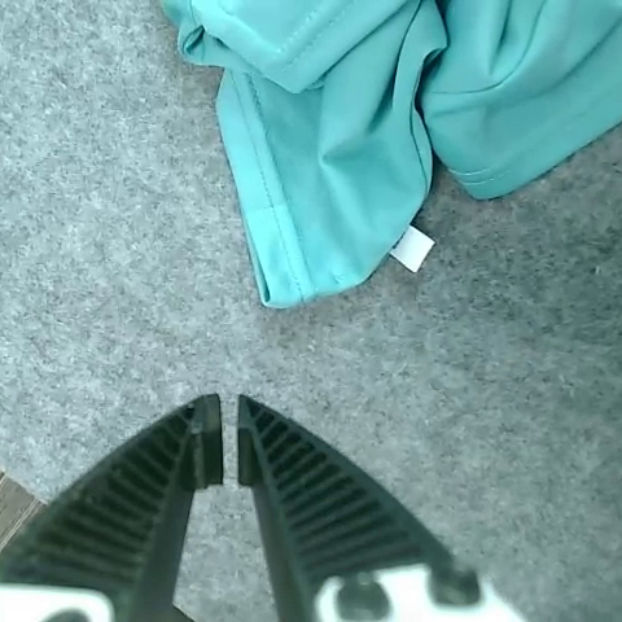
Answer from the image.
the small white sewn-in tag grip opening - 1.2 cm
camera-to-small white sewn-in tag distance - 22.0 cm
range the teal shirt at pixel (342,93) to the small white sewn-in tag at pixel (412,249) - 6.2 cm
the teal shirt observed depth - 20.0 cm
